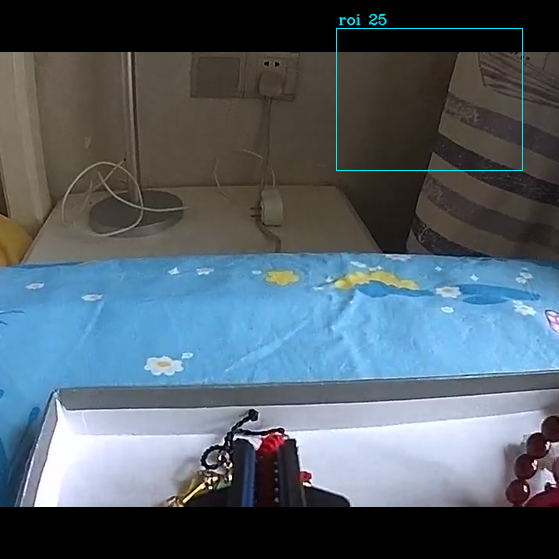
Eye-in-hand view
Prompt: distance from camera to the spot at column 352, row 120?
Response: approximately 81.8 cm

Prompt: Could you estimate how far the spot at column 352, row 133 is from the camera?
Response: approximately 82.9 cm

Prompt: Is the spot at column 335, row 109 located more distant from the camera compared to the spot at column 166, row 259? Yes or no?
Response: yes

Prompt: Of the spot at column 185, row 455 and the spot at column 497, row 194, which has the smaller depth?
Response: the spot at column 185, row 455

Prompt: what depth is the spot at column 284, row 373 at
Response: approximately 26.4 cm

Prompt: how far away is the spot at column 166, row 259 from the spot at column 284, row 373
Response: approximately 13.8 cm

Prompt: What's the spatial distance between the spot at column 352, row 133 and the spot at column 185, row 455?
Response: approximately 73.0 cm

